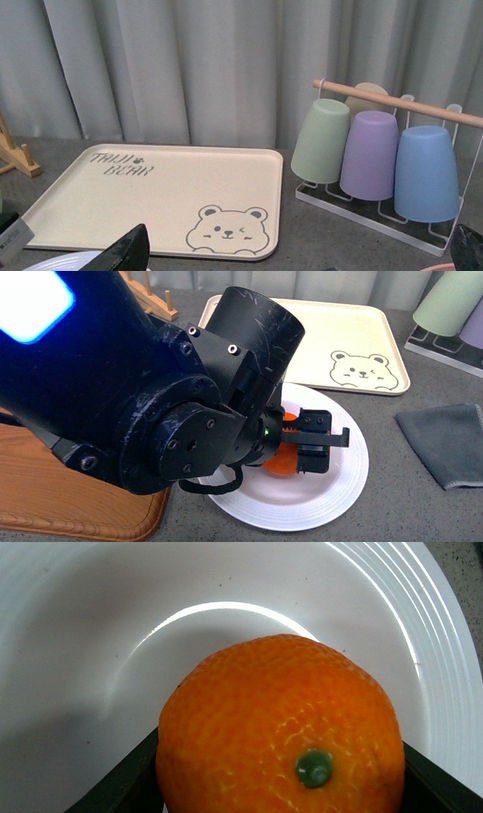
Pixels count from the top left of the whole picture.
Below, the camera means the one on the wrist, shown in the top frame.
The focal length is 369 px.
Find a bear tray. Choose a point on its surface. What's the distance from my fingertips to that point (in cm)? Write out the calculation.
Where the fingertips would meet: pixel (291, 233), depth: about 10.0 cm
Bear tray: pixel (166, 192), depth: about 61.6 cm
Forward = object depth - fingertip depth = 61.6 - 10.0 = 51.6 cm
Right of the fingertips: about -16.8 cm
Down from the fingertips: about 4.7 cm
Distance = sqrt(forward^2 + right^2 + down^2) = sqrt(51.6^2 + (-16.8)^2 + 4.7^2) = 54.5 cm
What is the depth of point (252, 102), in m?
0.696
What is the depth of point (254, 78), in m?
0.673
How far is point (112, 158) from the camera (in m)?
0.710
